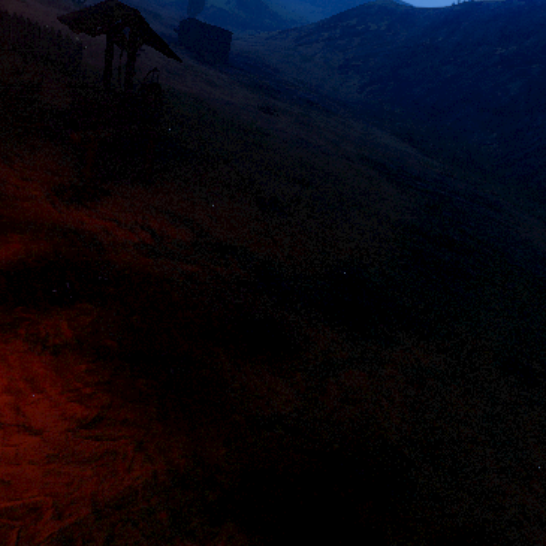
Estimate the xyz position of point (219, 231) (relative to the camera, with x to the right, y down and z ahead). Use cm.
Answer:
(-80, -58, 762)

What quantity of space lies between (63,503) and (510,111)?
35.0m

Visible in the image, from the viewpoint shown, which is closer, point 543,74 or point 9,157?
point 9,157

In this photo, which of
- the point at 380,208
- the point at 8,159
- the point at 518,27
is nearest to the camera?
the point at 8,159

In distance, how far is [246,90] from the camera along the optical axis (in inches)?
974

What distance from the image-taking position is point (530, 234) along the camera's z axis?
14.5 meters

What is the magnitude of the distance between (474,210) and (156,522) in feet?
47.2

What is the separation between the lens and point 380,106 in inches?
1436

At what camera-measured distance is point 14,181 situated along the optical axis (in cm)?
708

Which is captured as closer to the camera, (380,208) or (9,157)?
(9,157)

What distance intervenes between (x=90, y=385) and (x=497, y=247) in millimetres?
10903

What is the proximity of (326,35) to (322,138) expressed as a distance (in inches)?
1267

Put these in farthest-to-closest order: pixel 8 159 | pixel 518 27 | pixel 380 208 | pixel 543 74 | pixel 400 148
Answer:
pixel 518 27 > pixel 543 74 > pixel 400 148 > pixel 380 208 > pixel 8 159

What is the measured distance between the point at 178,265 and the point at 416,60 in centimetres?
3975

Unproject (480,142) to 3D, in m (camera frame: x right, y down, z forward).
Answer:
(12.80, -7.70, 30.12)

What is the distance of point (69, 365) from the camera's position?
4.00 metres

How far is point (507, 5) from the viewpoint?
42322 mm

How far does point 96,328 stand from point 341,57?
43030mm

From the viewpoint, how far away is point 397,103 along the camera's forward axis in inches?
1450

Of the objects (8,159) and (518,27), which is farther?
(518,27)

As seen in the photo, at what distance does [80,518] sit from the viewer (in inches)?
109

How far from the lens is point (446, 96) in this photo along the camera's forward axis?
35837 mm

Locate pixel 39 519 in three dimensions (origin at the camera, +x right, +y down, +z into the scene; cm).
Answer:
(-138, 147, 272)
